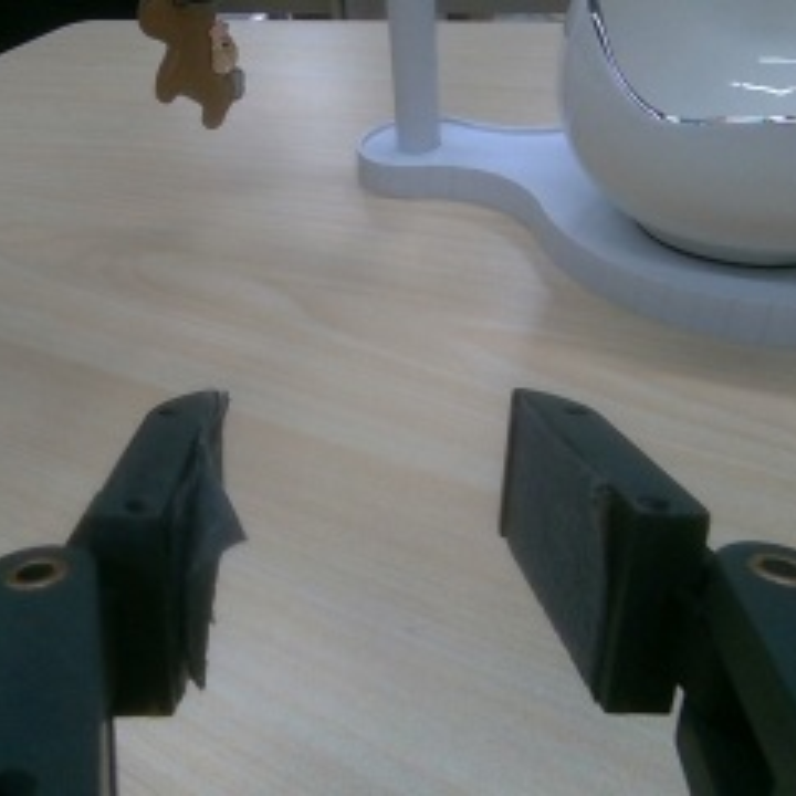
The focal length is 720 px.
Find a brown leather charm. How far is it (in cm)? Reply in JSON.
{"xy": [200, 74], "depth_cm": 27.0}
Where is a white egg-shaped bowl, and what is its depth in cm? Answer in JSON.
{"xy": [787, 124], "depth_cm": 18.4}
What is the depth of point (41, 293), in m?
0.31
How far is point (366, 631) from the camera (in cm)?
17.0
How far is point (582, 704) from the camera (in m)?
0.15
